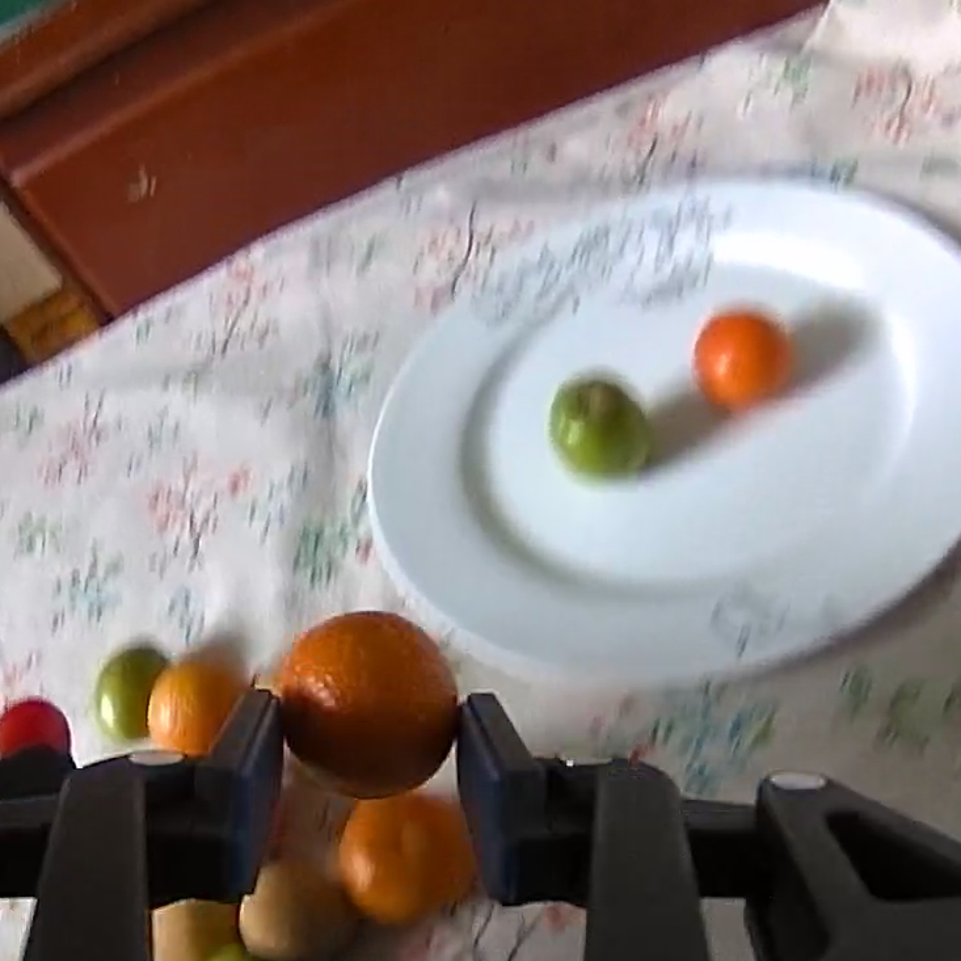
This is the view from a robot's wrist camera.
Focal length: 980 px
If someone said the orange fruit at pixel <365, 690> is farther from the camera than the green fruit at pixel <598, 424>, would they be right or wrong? wrong
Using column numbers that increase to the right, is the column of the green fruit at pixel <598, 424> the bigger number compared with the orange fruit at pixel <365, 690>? yes
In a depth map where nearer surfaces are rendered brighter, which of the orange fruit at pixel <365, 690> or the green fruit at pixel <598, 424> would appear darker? the green fruit
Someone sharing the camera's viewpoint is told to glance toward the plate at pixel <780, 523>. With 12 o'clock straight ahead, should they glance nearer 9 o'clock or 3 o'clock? 3 o'clock
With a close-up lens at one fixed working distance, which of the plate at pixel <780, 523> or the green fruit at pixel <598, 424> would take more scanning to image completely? the plate
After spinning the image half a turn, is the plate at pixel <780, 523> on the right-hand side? no
